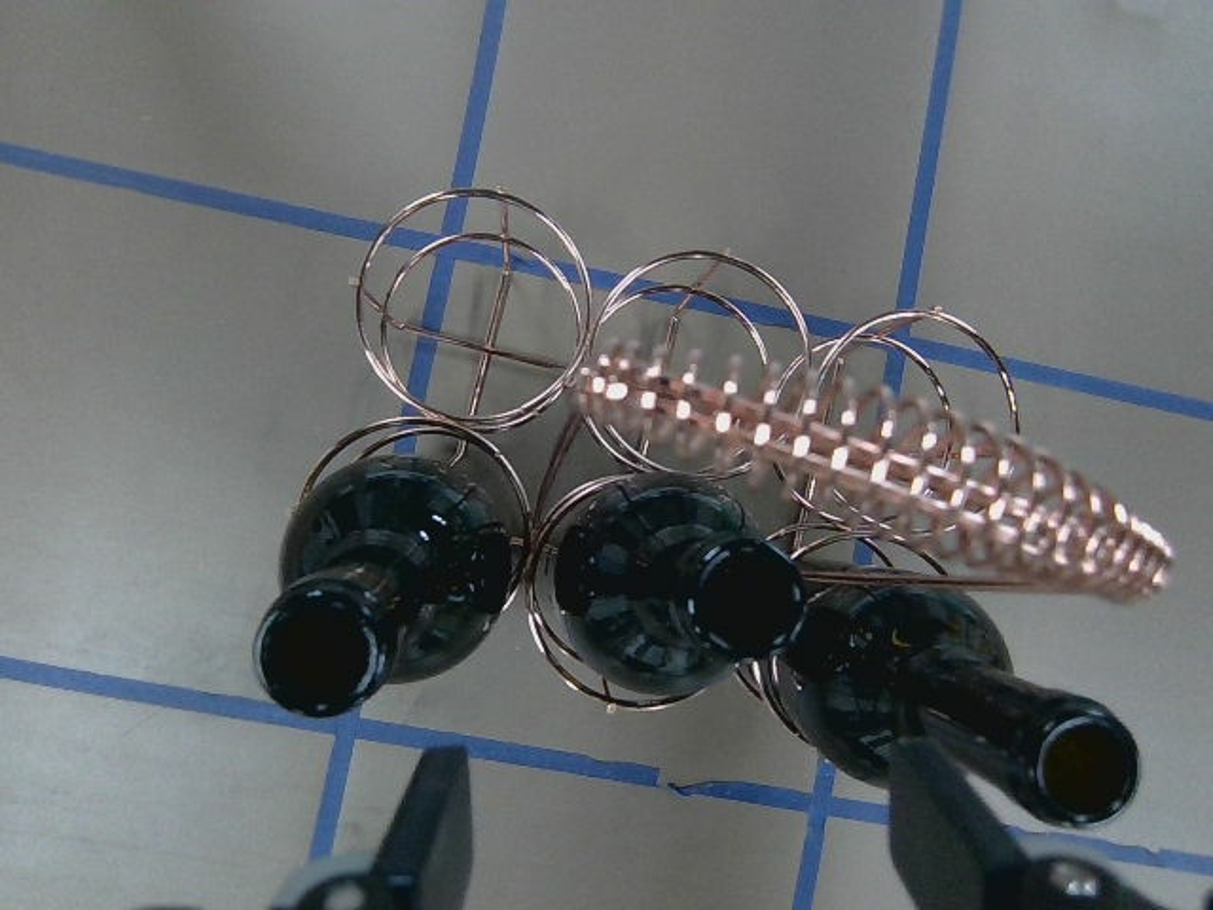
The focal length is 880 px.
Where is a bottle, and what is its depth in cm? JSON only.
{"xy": [338, 624], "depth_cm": 17.7}
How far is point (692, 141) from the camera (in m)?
0.450
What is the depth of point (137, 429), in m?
0.418
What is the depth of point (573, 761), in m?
0.430
